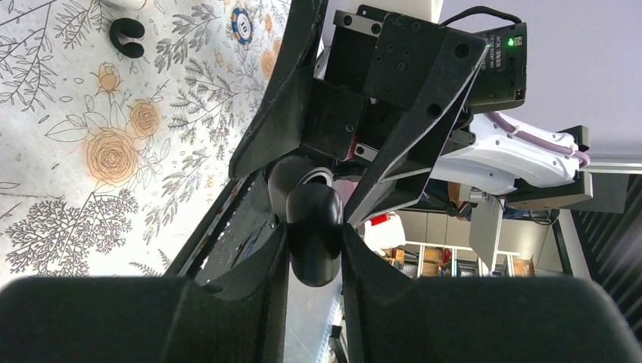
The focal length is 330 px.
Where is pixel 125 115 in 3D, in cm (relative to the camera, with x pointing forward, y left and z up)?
(24.2, 14.8, 5.2)

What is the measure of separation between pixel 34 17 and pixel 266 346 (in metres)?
0.231

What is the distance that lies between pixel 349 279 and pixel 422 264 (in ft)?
15.041

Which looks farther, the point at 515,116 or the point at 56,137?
the point at 515,116

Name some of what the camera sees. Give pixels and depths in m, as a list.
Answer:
- blue round chip (242,15): 0.376 m
- black oval pebble (313,227): 0.125 m
- earbud (126,38): 0.236 m

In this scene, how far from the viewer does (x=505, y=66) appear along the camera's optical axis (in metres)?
0.228

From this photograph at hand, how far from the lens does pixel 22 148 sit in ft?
0.600

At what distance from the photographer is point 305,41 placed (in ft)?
0.638

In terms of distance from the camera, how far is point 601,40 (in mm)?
571

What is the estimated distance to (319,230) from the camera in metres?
0.126

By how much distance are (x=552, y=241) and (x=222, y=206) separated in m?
4.992

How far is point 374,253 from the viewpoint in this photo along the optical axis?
103 mm

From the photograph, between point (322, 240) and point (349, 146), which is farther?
point (349, 146)

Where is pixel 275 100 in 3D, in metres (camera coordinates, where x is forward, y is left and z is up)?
(0.189, 0.027, 0.049)

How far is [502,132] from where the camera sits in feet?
1.183

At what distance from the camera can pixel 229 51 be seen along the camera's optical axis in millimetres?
357

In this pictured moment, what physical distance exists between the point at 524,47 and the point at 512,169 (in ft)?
0.705

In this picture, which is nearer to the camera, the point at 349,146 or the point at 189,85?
the point at 349,146
